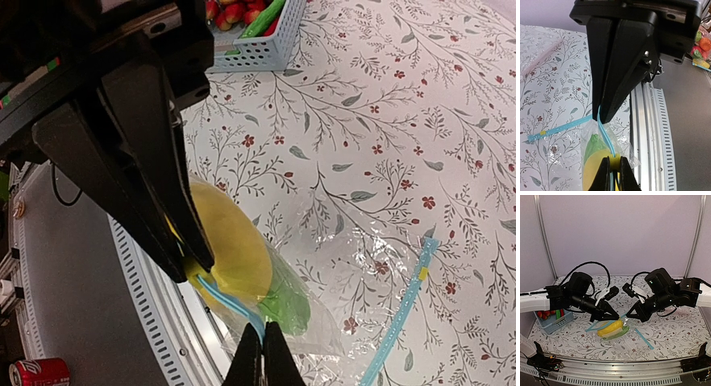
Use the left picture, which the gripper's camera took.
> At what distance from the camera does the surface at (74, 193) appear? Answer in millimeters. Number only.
489
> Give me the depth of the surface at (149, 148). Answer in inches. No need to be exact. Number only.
3
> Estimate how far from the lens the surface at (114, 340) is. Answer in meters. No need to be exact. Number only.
0.35
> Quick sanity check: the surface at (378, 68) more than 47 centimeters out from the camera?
nope
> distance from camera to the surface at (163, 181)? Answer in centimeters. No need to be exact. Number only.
9
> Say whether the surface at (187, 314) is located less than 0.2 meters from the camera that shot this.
nope
